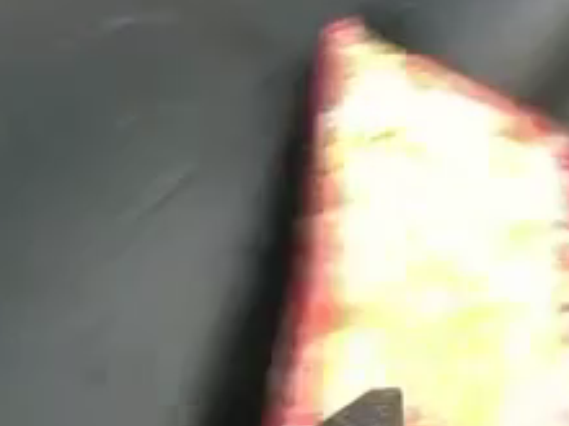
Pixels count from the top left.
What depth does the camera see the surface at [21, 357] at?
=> Approximately 145 millimetres
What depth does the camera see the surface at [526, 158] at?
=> Approximately 166 millimetres
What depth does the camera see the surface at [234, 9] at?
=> Approximately 195 millimetres
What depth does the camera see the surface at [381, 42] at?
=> Approximately 210 millimetres
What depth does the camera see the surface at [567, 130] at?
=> Approximately 226 millimetres
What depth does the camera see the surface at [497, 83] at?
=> Approximately 222 millimetres
